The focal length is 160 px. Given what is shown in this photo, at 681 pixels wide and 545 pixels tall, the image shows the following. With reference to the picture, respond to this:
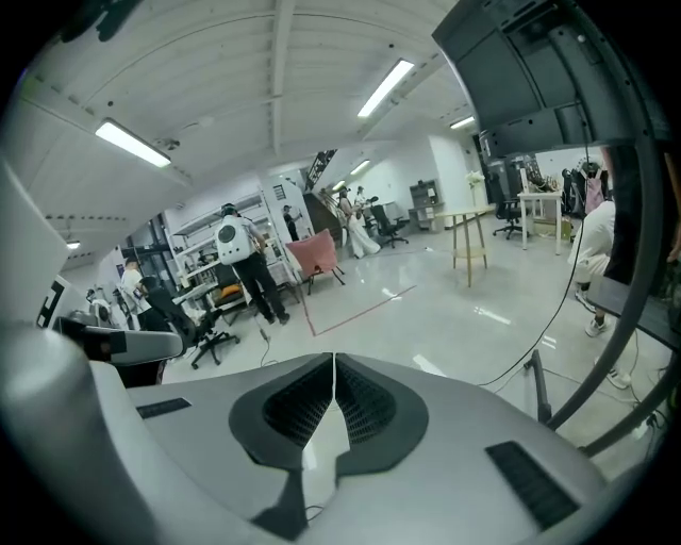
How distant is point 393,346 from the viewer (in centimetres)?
103.3

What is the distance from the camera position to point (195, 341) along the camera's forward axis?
119.4 cm

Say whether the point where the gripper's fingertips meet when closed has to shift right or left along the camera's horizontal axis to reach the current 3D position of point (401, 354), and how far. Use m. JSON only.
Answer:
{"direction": "right", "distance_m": 0.414}

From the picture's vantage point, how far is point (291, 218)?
5.020 meters

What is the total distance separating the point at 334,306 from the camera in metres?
1.842

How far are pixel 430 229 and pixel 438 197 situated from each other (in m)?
0.800

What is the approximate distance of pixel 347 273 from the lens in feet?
9.179

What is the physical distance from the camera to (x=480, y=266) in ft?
5.006

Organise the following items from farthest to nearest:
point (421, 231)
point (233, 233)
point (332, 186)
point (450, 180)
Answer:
point (332, 186)
point (421, 231)
point (450, 180)
point (233, 233)

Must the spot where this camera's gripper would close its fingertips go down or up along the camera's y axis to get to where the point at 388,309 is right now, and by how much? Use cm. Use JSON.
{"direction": "down", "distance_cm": 29.5}

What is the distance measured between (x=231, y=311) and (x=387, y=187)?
17.199 feet

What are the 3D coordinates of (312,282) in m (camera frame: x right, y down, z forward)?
(-0.483, 0.183, 2.851)

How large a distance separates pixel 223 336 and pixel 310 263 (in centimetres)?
155.7

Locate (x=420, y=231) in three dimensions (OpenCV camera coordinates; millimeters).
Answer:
(2252, -1131, 4078)

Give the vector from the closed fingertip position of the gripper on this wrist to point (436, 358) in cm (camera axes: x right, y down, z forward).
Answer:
(59.7, 46.5, 70.9)

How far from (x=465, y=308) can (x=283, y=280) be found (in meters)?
1.993

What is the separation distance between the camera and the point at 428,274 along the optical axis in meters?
1.823

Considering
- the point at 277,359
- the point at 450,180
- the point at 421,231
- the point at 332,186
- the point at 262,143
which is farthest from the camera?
the point at 332,186

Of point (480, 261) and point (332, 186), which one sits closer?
point (480, 261)

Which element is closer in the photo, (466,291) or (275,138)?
(466,291)

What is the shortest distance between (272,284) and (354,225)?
220.9 cm

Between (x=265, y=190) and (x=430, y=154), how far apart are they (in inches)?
147.44

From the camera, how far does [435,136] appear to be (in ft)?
9.167

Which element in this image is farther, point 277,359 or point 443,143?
point 443,143

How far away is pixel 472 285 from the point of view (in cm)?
129.0

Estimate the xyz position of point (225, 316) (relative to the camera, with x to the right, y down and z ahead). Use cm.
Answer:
(-206.0, 79.9, 249.1)

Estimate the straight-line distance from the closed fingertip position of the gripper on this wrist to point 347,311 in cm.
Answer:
157.9
